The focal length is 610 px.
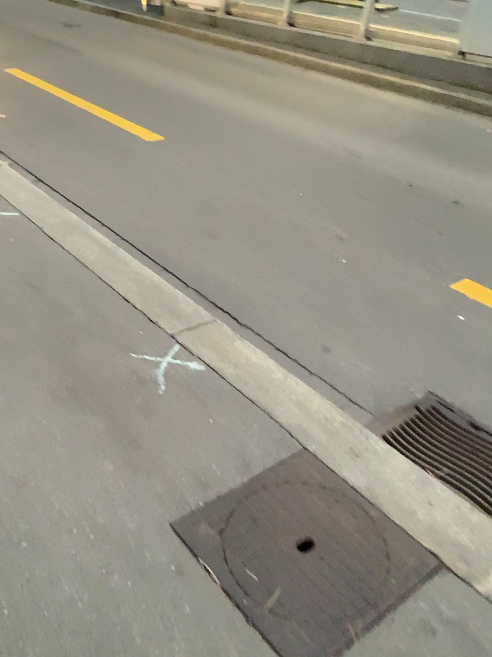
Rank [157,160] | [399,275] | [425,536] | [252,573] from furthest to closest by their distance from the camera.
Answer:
1. [157,160]
2. [399,275]
3. [425,536]
4. [252,573]

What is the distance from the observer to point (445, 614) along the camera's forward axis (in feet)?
4.96

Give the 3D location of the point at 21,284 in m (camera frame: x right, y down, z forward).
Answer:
(-0.99, -0.19, 2.70)

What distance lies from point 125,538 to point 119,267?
63.4 inches

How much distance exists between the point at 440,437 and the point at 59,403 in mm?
1347

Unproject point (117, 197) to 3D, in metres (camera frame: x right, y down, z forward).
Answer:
(-0.82, -0.83, 3.88)

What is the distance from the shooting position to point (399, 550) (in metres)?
1.66

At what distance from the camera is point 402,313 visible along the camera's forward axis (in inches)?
114

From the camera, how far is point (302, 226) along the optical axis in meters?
3.68

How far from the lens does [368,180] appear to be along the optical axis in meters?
4.47

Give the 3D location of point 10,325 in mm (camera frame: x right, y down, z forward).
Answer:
(-930, -14, 2405)

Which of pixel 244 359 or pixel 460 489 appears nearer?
pixel 460 489

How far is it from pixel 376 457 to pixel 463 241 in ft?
6.97

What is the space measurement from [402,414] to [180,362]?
2.83 ft

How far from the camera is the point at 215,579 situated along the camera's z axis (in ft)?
5.04

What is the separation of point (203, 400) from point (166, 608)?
0.80 meters

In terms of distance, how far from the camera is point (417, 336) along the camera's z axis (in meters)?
2.74

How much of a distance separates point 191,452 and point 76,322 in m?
0.87

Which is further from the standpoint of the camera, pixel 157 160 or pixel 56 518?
pixel 157 160

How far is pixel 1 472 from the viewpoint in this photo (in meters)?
1.76

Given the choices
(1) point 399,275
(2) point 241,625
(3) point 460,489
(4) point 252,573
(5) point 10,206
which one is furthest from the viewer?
(5) point 10,206

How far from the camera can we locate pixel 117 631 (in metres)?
1.39

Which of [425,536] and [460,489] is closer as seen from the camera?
[425,536]
